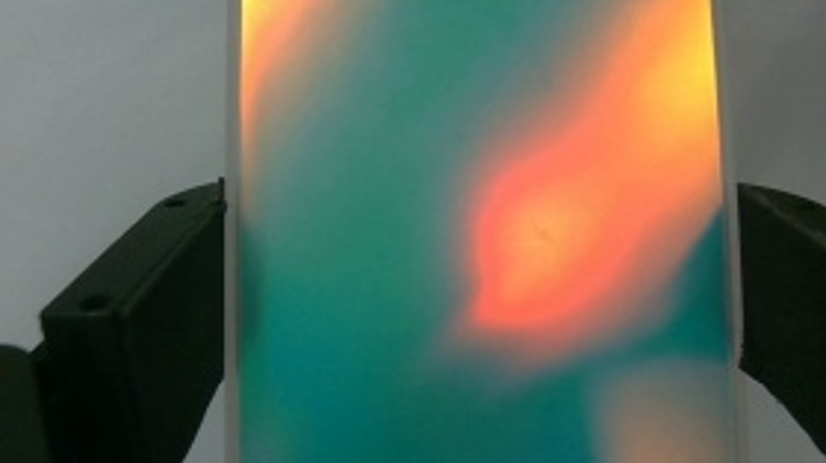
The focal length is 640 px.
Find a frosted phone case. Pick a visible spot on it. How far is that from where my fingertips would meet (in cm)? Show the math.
Where the fingertips would meet: at (482, 217), depth ≈ 11.4 cm
Frosted phone case: at (485, 378), depth ≈ 8.0 cm
Ahead = object depth - fingertip depth = 8.0 - 11.4 = -3.4 cm
Right of the fingertips ≈ -0.2 cm
Down from the fingertips ≈ 1.8 cm
Distance = sqrt(ahead^2 + right^2 + down^2) = sqrt((-3.4)^2 + (-0.2)^2 + 1.8^2) = 3.9 cm
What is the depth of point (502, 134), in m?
0.08
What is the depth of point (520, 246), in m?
0.08
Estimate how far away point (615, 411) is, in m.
0.08
